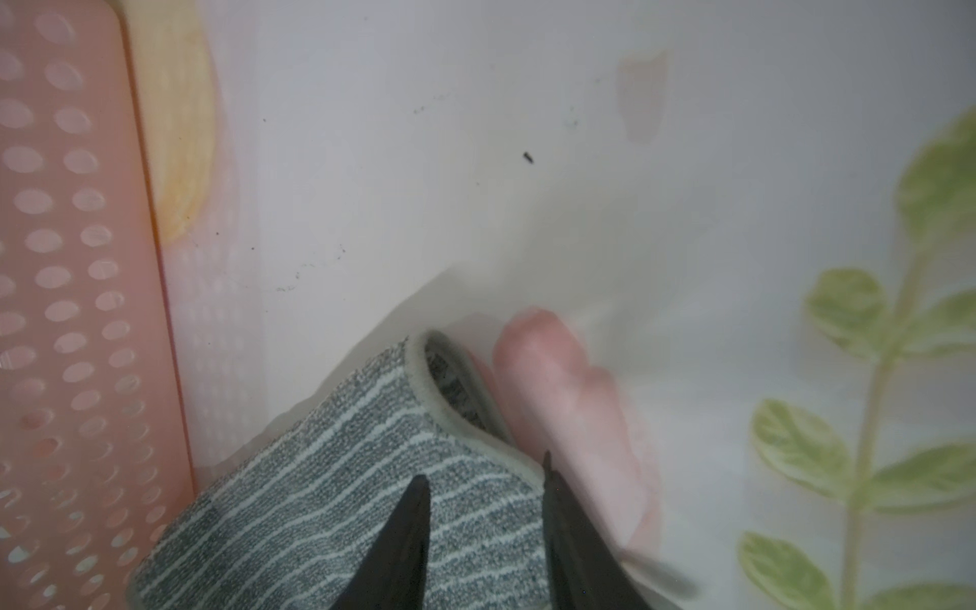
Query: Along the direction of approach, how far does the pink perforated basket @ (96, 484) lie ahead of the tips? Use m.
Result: 0.056 metres.
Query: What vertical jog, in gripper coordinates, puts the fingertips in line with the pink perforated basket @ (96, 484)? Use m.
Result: 0.073 metres down.
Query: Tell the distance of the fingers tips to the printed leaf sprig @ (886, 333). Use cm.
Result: 11.0 centimetres.
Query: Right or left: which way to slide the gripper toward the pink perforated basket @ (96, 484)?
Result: Left.
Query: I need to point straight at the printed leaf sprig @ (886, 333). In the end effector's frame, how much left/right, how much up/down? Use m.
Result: 0.101 metres right, then 0.043 metres up.
